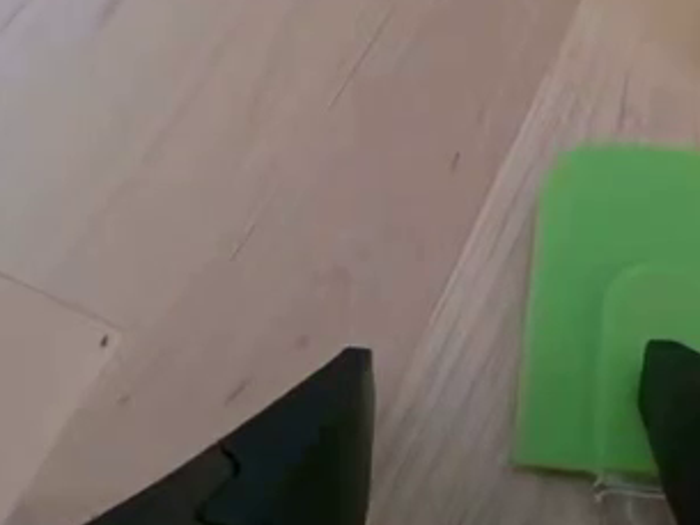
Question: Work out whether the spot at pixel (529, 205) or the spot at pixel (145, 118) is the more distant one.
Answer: the spot at pixel (145, 118)

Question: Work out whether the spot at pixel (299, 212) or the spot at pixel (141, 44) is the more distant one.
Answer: the spot at pixel (141, 44)

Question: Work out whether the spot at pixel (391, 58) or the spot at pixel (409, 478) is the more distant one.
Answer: the spot at pixel (391, 58)

